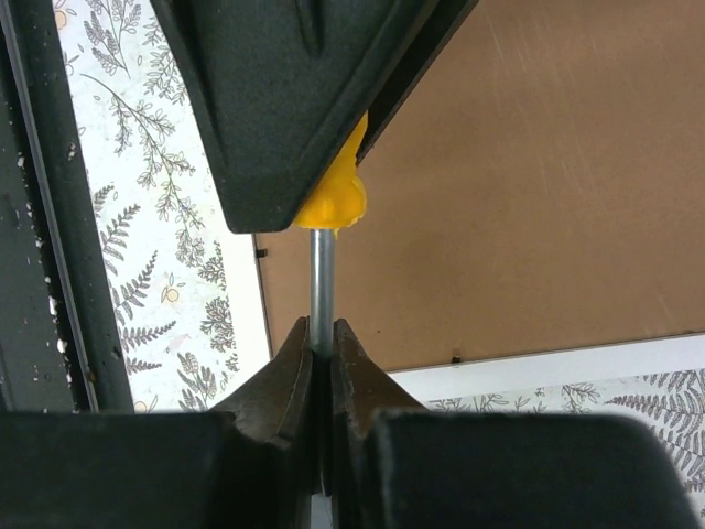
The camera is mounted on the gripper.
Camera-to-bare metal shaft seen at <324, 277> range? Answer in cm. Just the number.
10.1
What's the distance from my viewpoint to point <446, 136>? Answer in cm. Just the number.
25.0
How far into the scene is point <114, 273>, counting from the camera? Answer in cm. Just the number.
27.7
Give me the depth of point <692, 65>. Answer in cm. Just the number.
24.7
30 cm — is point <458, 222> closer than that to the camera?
Yep
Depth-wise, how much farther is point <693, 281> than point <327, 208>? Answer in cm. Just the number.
16.2
